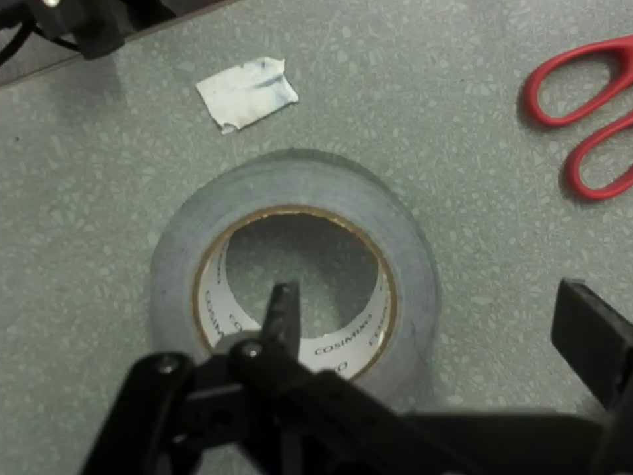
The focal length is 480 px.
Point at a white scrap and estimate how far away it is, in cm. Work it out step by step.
Position in the image: (247, 95)
Endpoints: (208, 110), (284, 74)
Span in pixels = √((284 − 208)² + (110 − 74)²) = 84 px
Real span ≈ 3.9 cm
Distance = focal length × real span ÷ span in pixels = 480 × 3.9 ÷ 84 = 22.3 cm
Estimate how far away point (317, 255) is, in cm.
24.4
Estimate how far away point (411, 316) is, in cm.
19.7
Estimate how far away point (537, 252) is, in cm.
24.2
